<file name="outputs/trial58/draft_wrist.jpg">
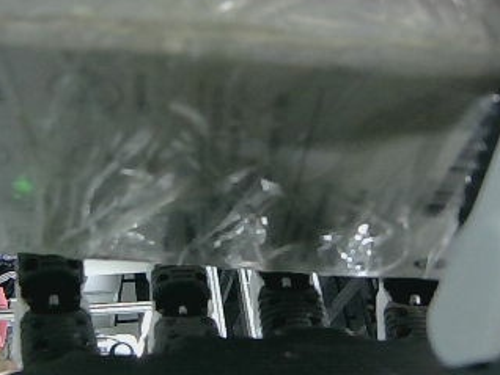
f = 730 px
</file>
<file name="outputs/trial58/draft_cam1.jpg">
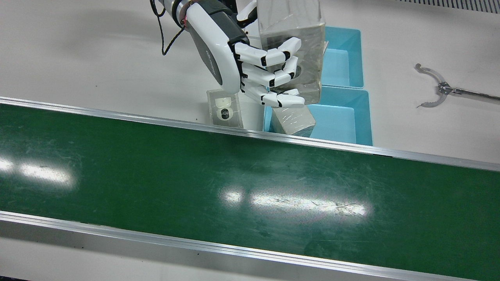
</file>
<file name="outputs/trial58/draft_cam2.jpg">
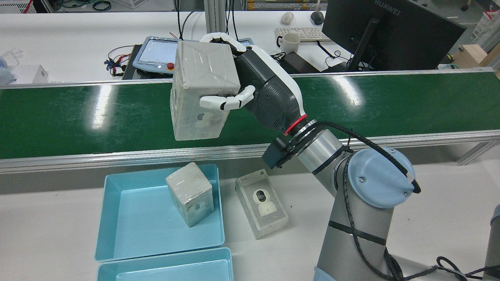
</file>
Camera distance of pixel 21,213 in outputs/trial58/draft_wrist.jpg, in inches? roughly 5.9 in
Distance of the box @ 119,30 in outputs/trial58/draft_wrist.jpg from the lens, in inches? roughly 4.0 in
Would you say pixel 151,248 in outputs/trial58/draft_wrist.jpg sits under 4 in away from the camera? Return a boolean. false
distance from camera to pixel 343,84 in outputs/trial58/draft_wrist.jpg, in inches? roughly 4.3 in
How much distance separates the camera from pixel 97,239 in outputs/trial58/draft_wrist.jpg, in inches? roughly 6.2 in
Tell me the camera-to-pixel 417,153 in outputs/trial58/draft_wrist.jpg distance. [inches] roughly 4.9 in
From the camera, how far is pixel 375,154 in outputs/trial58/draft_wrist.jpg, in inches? roughly 4.9 in
